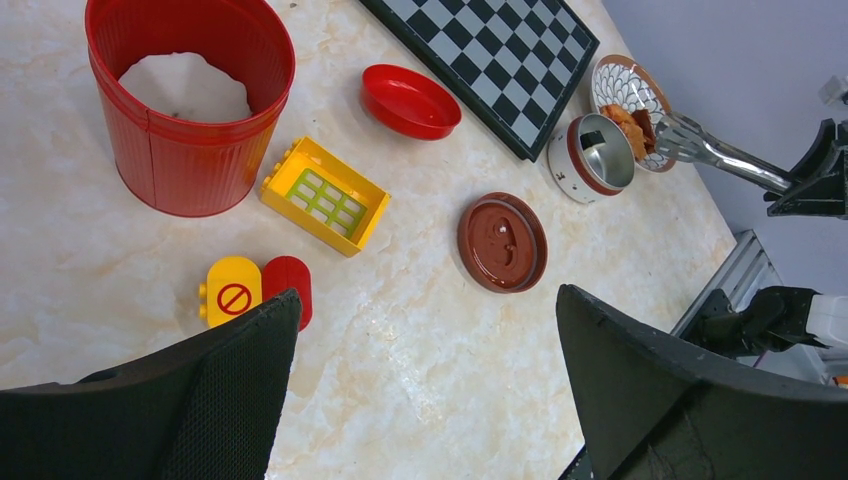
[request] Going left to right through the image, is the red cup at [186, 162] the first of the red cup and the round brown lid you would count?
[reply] yes
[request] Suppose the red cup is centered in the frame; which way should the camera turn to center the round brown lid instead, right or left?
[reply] right
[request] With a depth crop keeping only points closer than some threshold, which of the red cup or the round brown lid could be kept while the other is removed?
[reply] the red cup
